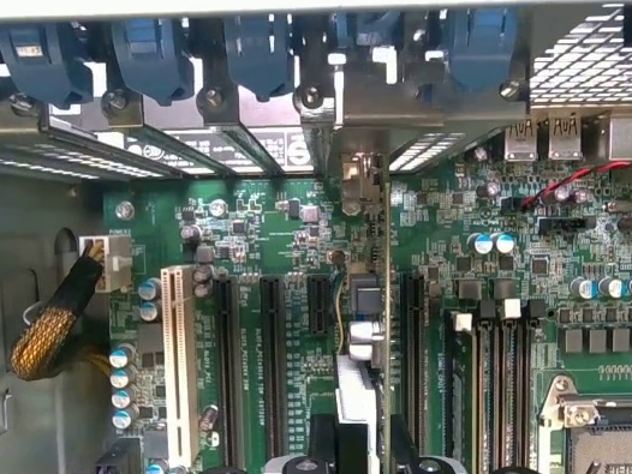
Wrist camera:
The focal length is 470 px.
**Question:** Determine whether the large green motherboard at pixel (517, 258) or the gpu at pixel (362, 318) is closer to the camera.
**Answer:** gpu

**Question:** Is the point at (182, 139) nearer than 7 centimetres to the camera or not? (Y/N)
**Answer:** N

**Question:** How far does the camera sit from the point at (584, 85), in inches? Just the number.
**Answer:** 5.8

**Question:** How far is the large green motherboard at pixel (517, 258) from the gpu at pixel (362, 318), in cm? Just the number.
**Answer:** 8.9

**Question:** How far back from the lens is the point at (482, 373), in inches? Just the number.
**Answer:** 8.0

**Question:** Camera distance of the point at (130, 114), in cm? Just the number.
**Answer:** 10.1

